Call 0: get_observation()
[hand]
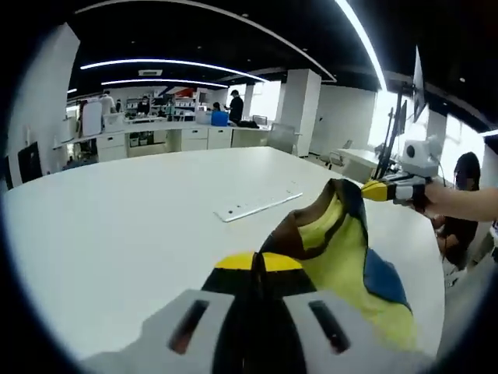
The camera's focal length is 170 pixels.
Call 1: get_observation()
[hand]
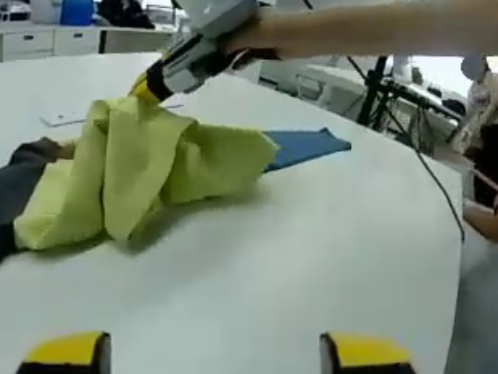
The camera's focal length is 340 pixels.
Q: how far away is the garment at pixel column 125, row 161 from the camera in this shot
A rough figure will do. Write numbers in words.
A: Twenty-eight centimetres.
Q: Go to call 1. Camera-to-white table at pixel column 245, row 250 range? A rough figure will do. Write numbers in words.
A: Thirty-one centimetres.
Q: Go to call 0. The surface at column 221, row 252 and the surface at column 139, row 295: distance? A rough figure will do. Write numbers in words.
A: Sixteen centimetres.
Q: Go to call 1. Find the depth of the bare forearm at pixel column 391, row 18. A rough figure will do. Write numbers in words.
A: Twenty-eight centimetres.
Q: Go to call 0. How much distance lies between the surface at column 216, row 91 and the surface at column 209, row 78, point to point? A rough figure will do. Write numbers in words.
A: Seventy-one centimetres.
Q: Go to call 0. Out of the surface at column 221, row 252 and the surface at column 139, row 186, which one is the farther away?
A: The surface at column 139, row 186.
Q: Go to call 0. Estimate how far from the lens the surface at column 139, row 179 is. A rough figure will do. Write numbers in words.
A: Forty-four centimetres.
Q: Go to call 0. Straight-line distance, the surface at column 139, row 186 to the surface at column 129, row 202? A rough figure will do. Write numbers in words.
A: Nine centimetres.
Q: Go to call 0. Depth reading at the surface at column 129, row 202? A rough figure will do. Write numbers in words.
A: Thirty-two centimetres.
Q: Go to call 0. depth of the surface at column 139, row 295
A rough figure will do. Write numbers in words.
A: Fourteen centimetres.
